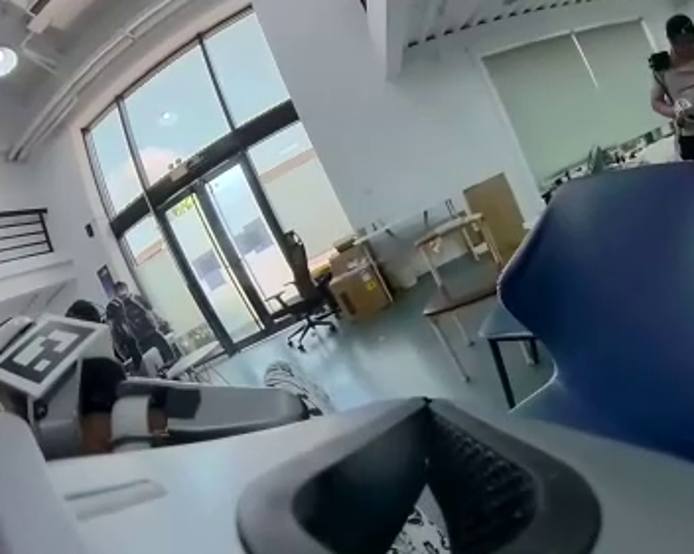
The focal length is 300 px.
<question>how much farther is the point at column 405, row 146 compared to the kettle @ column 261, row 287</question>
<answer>I can't see the kettle here.</answer>
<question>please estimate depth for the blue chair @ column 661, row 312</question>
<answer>Roughly 0.21 meters.</answer>
